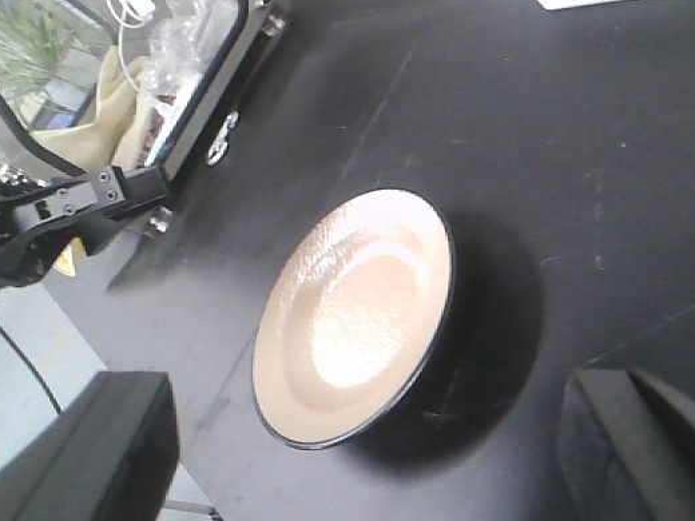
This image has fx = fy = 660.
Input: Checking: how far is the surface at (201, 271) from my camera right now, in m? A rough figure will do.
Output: Looks like 0.83 meters.
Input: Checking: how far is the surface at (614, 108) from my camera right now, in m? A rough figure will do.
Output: Looks like 0.49 meters.
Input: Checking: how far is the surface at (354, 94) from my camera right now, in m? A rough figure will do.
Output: Looks like 0.78 meters.
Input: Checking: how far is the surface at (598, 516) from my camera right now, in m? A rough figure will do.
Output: Looks like 0.10 meters.
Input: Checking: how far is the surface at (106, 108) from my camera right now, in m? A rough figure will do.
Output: Looks like 1.11 meters.
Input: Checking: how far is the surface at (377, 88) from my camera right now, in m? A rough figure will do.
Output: Looks like 0.75 meters.
